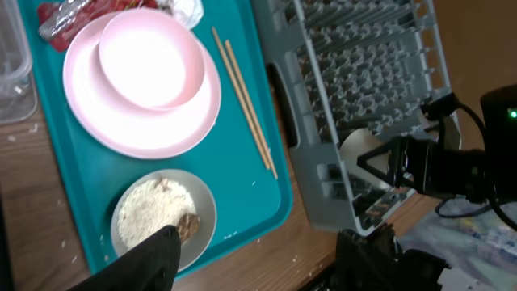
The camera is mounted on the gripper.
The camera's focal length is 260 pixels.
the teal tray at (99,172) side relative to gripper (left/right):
left
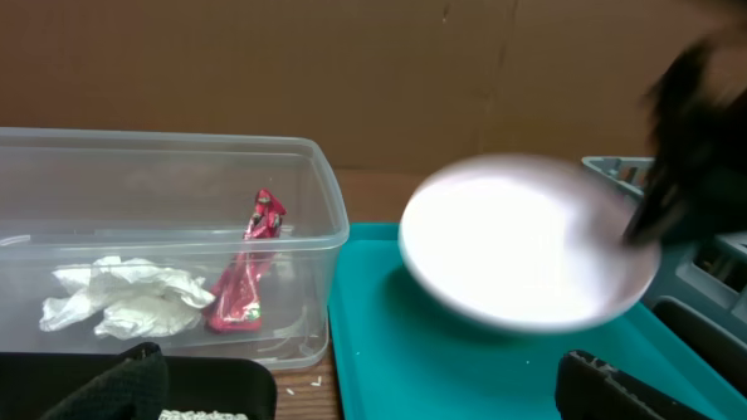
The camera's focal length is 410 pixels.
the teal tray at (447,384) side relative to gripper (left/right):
right
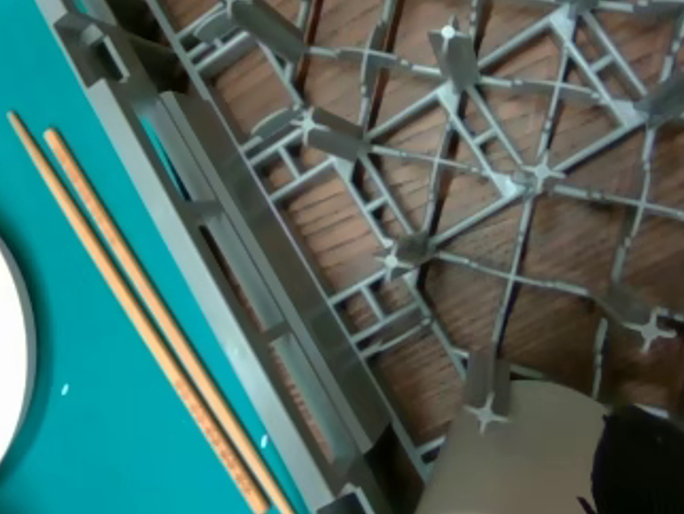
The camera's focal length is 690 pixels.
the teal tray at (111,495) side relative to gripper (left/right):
left
